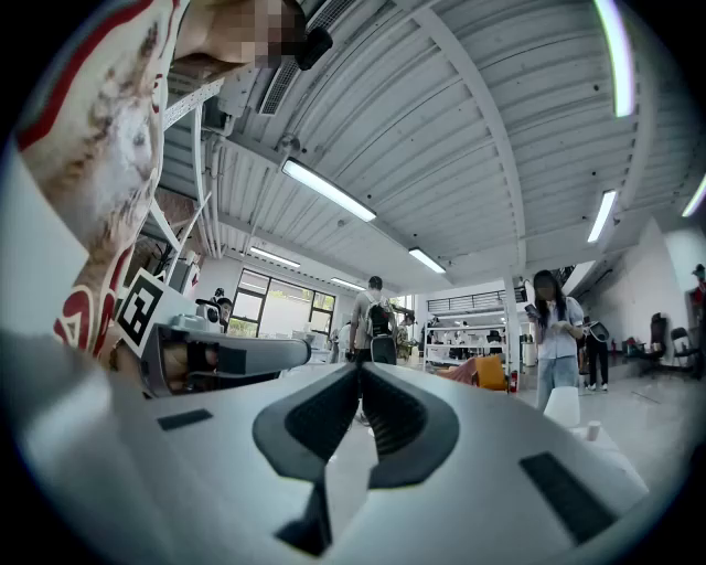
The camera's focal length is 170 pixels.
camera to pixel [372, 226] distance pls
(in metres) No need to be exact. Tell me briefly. 2.5 m, roughly.
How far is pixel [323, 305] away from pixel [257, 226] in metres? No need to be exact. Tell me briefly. Best guess: 3.4 m.
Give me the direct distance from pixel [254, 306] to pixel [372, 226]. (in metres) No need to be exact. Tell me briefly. Estimated: 4.6 m.
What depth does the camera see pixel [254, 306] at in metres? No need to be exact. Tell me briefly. It's 4.9 m away.
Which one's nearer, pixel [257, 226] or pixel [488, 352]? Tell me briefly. Pixel [257, 226], I think.
